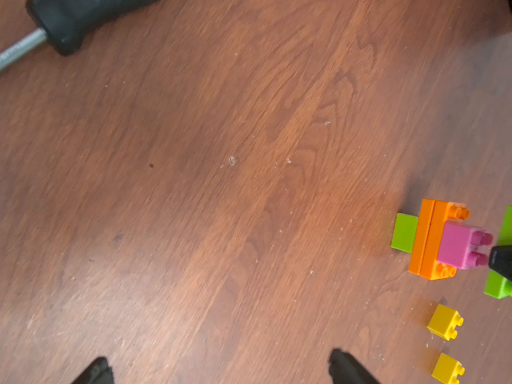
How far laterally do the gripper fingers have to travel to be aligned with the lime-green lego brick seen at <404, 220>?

16.7 centimetres to the right.

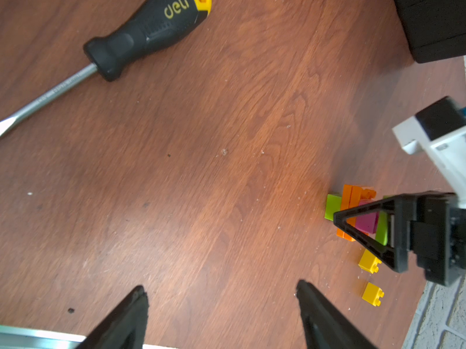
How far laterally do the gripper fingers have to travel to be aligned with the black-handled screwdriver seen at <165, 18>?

3.7 centimetres to the left.

